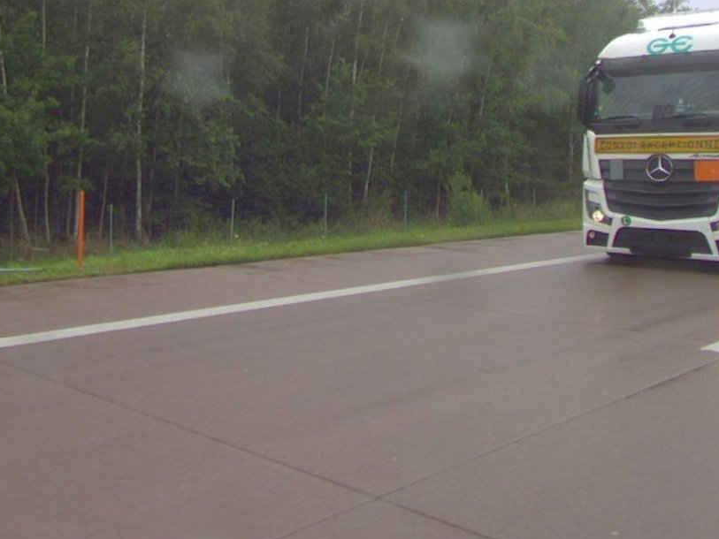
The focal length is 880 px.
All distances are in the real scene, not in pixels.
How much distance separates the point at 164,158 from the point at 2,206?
6760mm

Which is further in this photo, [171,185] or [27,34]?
[171,185]

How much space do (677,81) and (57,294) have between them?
35.8 feet

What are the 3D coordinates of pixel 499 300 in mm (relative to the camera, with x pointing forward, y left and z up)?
(9808, -1416, -297)

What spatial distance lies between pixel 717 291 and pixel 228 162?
24.1 meters

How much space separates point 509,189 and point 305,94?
1411 cm

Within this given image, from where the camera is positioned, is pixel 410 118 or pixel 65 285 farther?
pixel 410 118

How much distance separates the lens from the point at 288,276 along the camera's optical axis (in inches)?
453

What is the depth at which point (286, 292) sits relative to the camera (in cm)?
1009

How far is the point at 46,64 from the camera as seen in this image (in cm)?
2655

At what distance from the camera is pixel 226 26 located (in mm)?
30171

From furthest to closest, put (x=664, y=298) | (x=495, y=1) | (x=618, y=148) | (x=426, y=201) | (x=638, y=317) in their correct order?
(x=495, y=1)
(x=426, y=201)
(x=618, y=148)
(x=664, y=298)
(x=638, y=317)

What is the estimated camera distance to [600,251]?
1577 centimetres

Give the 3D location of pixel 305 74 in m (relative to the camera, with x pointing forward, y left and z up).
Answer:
(47.77, 2.94, 10.23)

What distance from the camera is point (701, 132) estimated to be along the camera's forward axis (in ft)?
44.0

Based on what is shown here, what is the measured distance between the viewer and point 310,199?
35.1 metres

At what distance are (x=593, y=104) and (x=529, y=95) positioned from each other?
3836cm

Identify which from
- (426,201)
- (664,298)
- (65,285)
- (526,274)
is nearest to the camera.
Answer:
(65,285)

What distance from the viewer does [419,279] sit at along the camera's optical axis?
11501 millimetres

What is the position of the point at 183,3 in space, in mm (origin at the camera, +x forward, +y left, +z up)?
(31160, 6397, 9405)

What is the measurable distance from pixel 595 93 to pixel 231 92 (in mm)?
24956

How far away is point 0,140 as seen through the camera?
960 inches

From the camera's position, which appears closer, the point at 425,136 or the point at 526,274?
the point at 526,274
